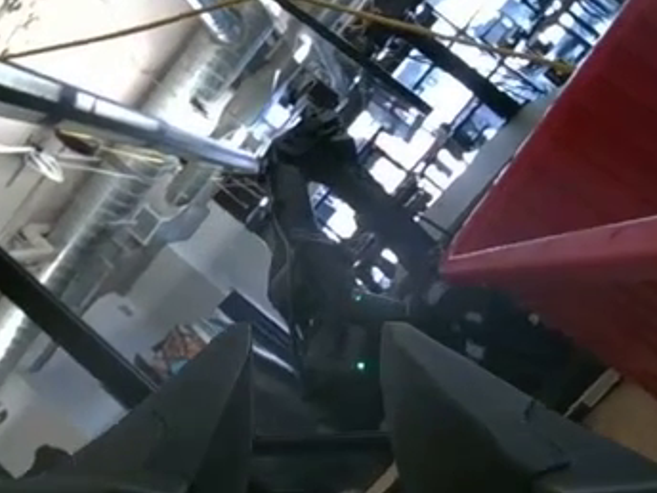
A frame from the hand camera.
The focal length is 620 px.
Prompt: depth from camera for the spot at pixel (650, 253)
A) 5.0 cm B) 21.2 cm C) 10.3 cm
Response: B

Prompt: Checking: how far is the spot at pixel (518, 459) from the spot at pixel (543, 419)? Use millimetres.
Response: 10 mm

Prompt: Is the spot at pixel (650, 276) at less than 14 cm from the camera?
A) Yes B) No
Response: B

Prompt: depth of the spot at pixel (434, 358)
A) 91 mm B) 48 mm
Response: A

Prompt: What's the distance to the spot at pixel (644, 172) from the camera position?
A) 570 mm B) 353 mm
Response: A

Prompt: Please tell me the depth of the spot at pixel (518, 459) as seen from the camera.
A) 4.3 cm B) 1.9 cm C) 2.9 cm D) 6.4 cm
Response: D

